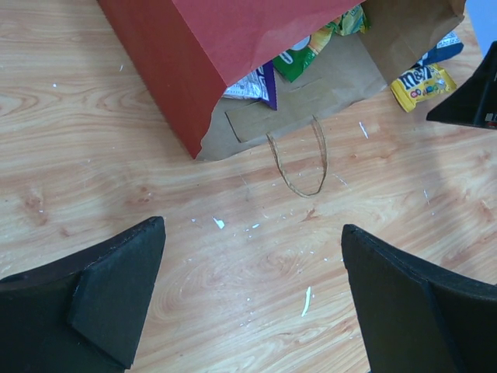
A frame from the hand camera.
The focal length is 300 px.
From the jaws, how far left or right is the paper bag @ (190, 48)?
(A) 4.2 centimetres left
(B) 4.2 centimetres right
A
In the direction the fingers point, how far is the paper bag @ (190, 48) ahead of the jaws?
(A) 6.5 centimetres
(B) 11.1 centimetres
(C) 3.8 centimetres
B
